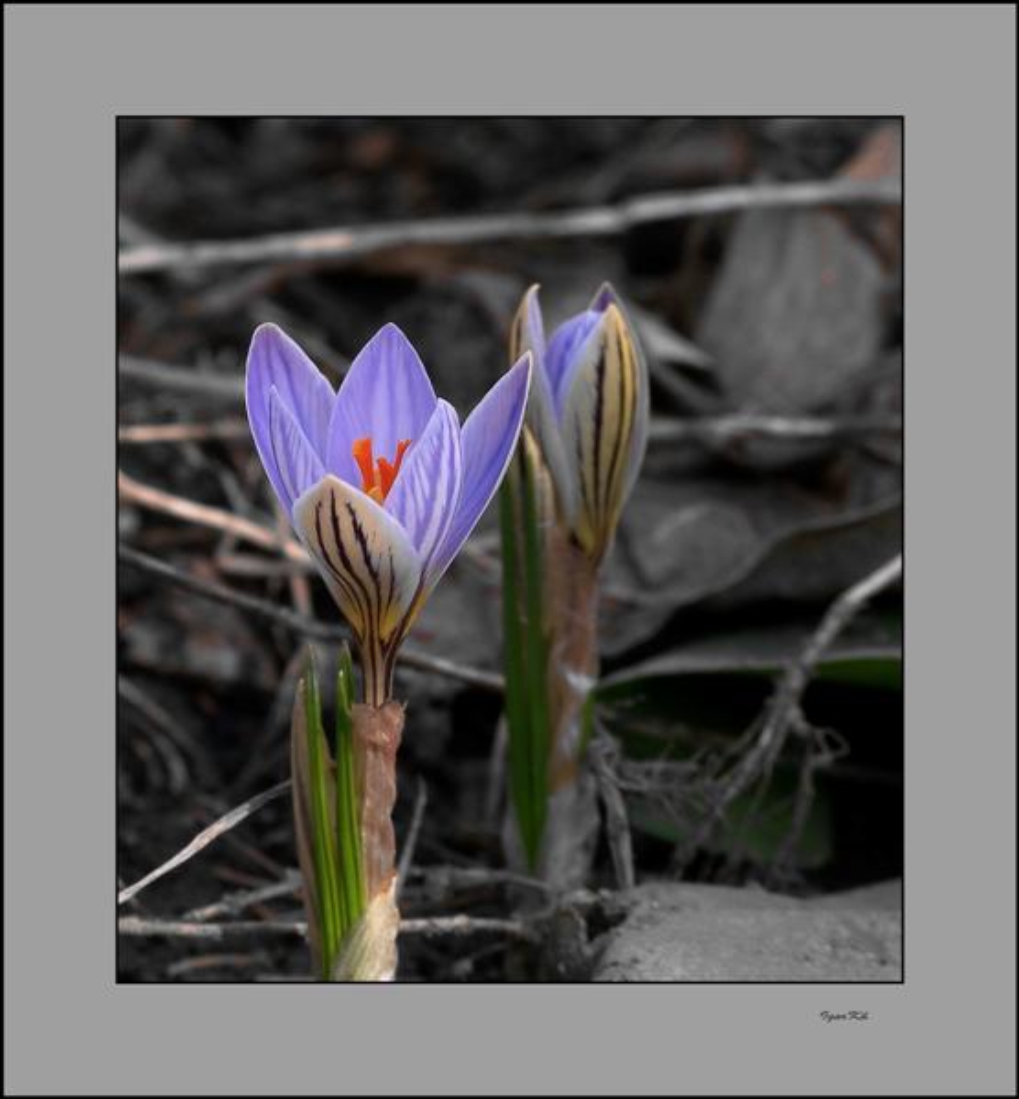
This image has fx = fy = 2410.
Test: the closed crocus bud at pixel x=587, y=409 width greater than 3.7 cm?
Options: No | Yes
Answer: No
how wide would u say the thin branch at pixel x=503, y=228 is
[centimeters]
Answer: 0.4 cm.
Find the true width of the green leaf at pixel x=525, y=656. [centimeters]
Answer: 0.5 cm.
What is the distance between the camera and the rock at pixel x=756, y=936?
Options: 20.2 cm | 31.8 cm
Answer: 31.8 cm
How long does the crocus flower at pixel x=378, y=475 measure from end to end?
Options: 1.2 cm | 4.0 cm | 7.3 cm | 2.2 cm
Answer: 4.0 cm
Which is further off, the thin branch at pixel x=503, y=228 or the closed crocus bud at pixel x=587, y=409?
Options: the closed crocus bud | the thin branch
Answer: the thin branch
